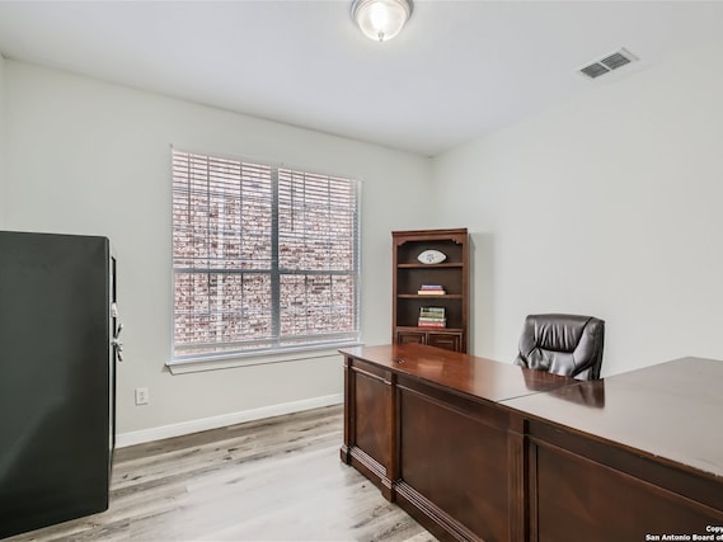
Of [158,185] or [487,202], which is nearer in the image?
[158,185]

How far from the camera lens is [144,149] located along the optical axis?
302 centimetres

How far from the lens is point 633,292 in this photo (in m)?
2.78

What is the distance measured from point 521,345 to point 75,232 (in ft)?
10.2

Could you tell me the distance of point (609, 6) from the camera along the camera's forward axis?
2095mm

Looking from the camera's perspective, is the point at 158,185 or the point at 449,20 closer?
the point at 449,20

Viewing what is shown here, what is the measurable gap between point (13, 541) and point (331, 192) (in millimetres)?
3233

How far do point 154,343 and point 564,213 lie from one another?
11.2 ft

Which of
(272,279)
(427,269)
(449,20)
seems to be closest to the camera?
(449,20)

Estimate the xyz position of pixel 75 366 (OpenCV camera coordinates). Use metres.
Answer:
(-1.40, 0.47, 1.92)

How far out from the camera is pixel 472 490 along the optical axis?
166 centimetres

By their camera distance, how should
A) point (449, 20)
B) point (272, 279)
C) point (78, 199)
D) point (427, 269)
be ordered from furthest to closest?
point (427, 269)
point (272, 279)
point (78, 199)
point (449, 20)

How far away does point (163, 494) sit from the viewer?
7.38 feet

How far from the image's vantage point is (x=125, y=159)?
9.65 feet

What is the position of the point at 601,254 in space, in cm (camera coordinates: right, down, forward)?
(179, -12, 298)

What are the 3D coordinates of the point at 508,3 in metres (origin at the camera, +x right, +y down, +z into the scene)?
(0.77, -1.40, 2.07)

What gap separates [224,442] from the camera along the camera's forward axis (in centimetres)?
296

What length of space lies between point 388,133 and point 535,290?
2017 millimetres

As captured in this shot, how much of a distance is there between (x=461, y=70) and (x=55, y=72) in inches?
110

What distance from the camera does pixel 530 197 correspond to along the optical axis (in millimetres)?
3515

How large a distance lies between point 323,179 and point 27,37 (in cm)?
230

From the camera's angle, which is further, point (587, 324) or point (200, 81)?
point (200, 81)

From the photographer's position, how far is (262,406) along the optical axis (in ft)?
11.4
